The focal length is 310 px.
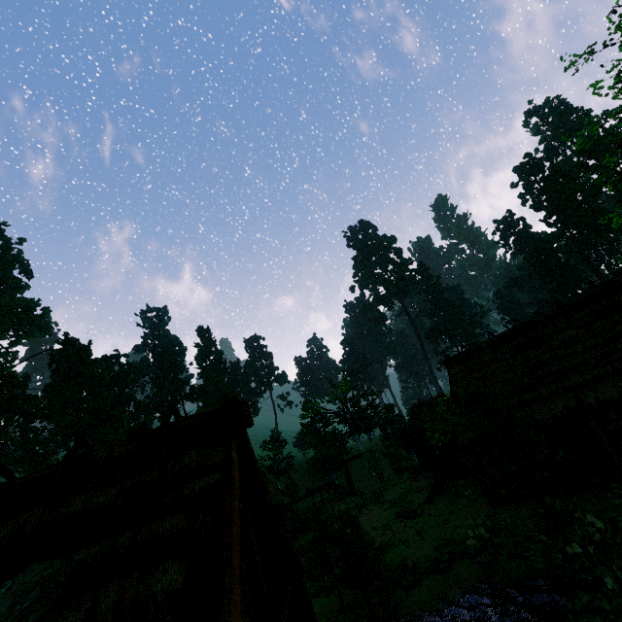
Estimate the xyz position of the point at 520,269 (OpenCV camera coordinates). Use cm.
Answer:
(4668, -921, 6931)

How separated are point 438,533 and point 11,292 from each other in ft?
253

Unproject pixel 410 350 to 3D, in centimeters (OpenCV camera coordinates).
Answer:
(2554, 1009, 7975)

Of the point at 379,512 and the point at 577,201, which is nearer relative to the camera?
the point at 379,512

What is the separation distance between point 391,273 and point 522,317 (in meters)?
30.6

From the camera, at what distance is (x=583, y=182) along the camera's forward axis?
206 ft

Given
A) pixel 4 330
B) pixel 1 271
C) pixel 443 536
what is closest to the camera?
pixel 443 536

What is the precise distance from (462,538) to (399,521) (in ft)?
15.5

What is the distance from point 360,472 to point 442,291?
44374mm

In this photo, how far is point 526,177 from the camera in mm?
66000

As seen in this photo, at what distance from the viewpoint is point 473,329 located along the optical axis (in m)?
67.2

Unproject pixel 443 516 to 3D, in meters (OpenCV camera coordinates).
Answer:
(7.39, 11.45, 17.33)

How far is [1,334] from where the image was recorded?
167 feet

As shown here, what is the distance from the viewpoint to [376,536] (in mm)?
18219

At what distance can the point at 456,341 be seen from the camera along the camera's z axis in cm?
7225

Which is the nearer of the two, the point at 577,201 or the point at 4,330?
the point at 4,330

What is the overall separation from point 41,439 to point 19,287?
33.6m

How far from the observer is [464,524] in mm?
15961

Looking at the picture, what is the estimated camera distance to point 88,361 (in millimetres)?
45375

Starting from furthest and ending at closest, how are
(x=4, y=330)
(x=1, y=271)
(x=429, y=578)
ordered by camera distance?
(x=1, y=271) > (x=4, y=330) > (x=429, y=578)

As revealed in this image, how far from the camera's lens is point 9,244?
187 feet

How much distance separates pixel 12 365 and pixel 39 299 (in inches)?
721

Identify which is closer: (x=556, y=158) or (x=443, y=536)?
(x=443, y=536)
